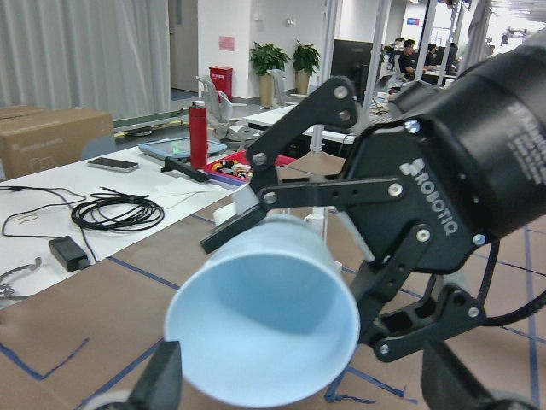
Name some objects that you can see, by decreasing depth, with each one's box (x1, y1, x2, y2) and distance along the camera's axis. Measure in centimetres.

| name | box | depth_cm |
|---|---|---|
| light blue tray | [138, 137, 228, 160] | 153.1 |
| red bottle | [189, 102, 207, 169] | 139.2 |
| smartphone | [87, 157, 138, 173] | 137.6 |
| black coiled cable | [71, 187, 165, 232] | 107.2 |
| black power adapter | [49, 236, 90, 272] | 84.5 |

